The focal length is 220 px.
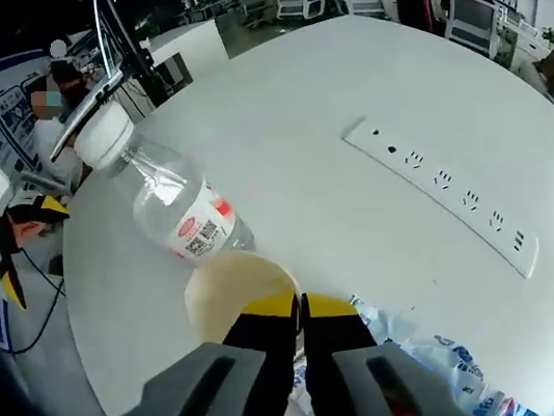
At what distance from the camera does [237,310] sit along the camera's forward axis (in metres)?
0.118

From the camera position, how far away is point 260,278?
0.388 feet

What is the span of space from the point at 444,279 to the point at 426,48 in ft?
1.853

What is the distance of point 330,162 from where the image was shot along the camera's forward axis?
243 mm

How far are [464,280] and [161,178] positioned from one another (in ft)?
0.825

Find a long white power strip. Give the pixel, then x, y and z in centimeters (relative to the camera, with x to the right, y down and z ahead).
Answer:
(449, 190), at (18.8, -1.6, 18.5)

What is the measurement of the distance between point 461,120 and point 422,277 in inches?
9.82

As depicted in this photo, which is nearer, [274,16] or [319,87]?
[319,87]

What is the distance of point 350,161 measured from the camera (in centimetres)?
23.7

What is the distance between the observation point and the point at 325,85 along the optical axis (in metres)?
0.325

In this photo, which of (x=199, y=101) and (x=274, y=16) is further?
(x=274, y=16)

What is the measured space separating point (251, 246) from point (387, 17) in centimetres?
297.2

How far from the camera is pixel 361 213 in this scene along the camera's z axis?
0.205 m

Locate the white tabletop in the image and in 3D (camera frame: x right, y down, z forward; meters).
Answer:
(294,108), at (0.024, -0.152, 0.310)

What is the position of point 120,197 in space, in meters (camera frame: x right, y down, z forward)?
(-0.285, -0.013, 0.323)

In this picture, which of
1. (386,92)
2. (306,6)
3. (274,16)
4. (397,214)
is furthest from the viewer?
(274,16)

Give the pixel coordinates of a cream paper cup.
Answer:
[226,282]

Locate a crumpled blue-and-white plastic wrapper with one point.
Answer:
(449,362)

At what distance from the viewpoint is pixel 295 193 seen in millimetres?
236

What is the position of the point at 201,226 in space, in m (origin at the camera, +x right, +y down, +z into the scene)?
(-0.046, 0.012, 0.128)

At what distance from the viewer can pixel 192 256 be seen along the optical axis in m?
0.137
